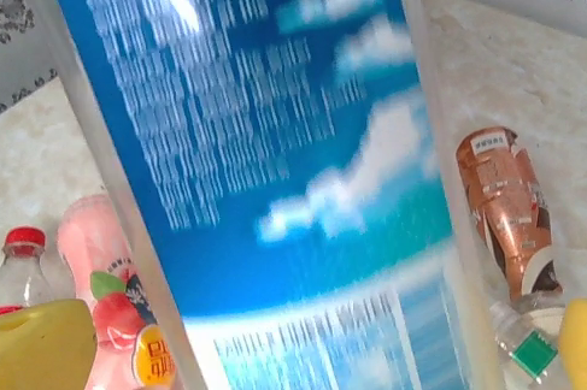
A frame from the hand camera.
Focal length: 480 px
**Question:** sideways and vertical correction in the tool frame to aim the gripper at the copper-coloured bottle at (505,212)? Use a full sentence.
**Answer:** In the gripper's own frame, pointing the fingers straight at the copper-coloured bottle at (505,212) calls for a shift of 5.4 inches to the right and 5.1 inches down.

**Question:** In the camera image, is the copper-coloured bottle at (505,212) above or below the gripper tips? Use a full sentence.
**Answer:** The copper-coloured bottle at (505,212) appears above the gripper tips in the camera image.

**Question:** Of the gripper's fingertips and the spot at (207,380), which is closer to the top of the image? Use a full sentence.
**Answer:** The gripper's fingertips are nearer the top of the image than the spot at (207,380).

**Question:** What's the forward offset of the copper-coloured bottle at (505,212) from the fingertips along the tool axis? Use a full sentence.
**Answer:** The approach-axis offset between the TCP and the copper-coloured bottle at (505,212) is 9.1 inches.

